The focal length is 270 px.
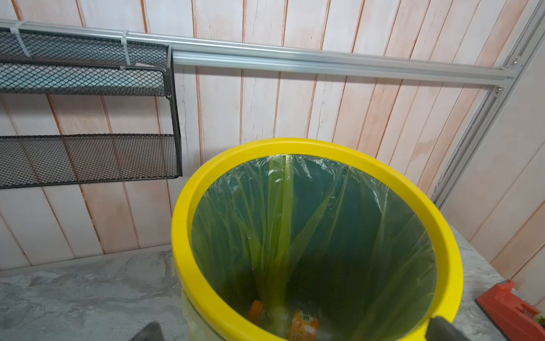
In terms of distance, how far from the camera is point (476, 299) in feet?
1.732

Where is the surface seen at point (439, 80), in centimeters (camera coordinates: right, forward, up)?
(38.6, 58.7, 19.1)

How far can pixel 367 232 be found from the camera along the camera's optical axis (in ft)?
1.165

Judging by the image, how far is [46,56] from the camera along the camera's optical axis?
0.350 metres

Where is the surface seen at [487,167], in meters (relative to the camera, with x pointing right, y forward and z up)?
(0.582, 0.670, 0.006)

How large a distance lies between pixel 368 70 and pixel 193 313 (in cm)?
45.8

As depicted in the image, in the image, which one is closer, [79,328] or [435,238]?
[435,238]

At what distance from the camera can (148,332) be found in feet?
0.288

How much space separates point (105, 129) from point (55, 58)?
0.128m

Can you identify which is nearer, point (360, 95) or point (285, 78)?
point (285, 78)

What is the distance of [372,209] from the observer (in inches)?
13.59

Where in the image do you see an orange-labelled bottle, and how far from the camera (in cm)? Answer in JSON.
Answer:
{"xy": [303, 326], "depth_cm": 41.2}

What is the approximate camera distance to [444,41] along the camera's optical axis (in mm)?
538

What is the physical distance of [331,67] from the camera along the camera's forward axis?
0.462 meters

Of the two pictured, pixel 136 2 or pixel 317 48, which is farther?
pixel 317 48

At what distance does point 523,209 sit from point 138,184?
871 millimetres

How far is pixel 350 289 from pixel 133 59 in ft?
1.405

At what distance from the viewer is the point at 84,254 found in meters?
0.567
